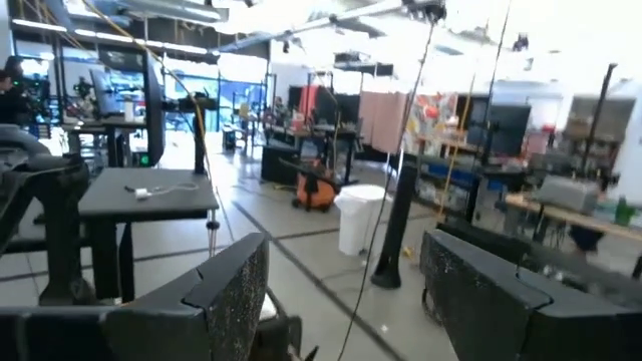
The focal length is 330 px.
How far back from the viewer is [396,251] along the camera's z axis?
265.3 centimetres

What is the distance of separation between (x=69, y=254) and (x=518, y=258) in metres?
2.448

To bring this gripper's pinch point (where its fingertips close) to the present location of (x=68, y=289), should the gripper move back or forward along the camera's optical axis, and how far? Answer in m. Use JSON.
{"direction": "forward", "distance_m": 0.476}

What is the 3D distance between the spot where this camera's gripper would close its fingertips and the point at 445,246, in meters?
0.031

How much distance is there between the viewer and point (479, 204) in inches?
135.30

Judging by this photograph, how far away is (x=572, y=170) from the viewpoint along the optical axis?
2.581 metres

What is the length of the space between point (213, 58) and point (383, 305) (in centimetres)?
460.9

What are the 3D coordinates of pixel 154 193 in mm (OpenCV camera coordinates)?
(-636, 37, 1270)

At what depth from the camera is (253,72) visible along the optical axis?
17.740 ft

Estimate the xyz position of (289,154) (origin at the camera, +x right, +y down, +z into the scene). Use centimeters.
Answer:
(-43.6, -44.4, 508.4)

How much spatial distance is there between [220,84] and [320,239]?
3.290 metres

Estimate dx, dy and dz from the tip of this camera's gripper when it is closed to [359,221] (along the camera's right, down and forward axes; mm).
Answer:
(392, 341, 3003)

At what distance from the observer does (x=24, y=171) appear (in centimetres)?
47.9

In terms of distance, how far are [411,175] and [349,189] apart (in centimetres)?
93.1

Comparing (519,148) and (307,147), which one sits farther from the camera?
(307,147)

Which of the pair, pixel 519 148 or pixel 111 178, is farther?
pixel 519 148

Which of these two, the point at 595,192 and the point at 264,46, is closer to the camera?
the point at 595,192

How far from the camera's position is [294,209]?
14.185 ft

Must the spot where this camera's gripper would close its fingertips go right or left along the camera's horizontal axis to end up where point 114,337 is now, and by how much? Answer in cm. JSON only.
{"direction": "left", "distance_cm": 3.3}

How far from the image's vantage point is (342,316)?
2242 mm

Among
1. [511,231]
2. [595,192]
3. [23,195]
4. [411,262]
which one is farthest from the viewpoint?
[411,262]

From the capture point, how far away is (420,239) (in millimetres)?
3669

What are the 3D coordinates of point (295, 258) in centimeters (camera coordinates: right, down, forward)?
(-20.2, 68.7, 299.7)

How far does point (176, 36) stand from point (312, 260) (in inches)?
169.08

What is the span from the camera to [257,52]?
5.336 metres

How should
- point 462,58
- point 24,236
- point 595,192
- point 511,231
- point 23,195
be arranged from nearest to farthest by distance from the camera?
point 23,195 → point 24,236 → point 595,192 → point 511,231 → point 462,58

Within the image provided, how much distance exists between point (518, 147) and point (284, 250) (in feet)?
7.594
